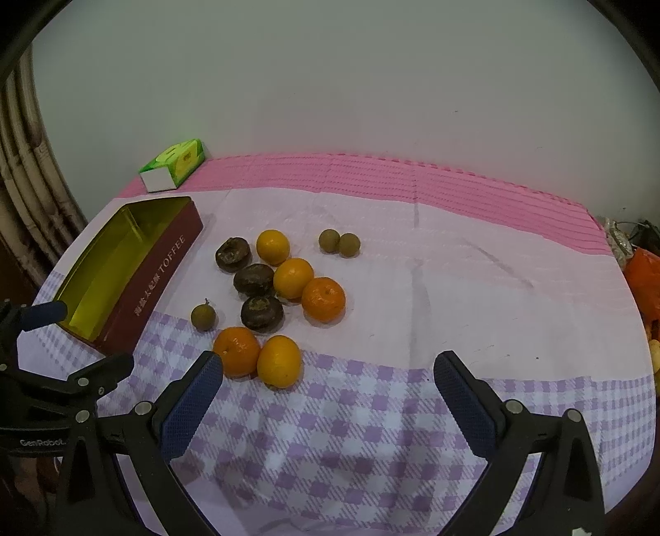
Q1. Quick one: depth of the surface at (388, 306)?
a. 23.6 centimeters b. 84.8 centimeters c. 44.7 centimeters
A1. a

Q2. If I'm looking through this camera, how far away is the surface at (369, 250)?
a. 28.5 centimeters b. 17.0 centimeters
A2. a

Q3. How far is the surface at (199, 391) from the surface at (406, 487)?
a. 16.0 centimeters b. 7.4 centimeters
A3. a

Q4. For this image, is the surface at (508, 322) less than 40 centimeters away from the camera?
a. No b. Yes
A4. b

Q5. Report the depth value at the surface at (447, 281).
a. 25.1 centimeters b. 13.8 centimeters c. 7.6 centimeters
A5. a

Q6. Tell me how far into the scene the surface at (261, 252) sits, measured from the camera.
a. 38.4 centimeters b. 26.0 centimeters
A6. b

